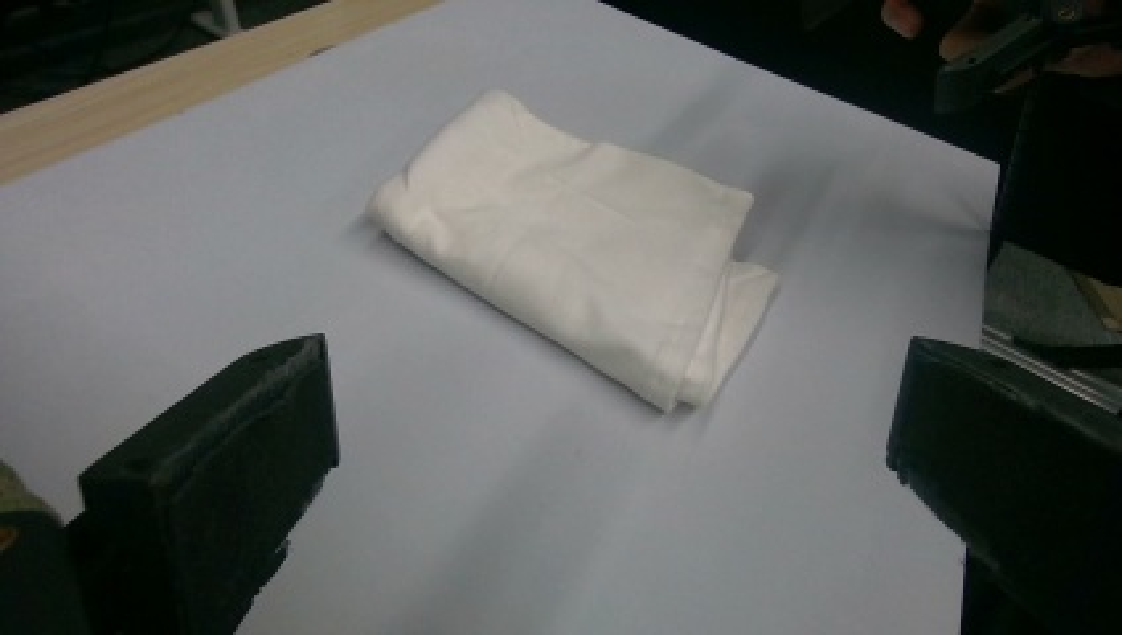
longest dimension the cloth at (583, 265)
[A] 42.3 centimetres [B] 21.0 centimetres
B
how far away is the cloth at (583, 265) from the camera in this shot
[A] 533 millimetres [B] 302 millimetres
B
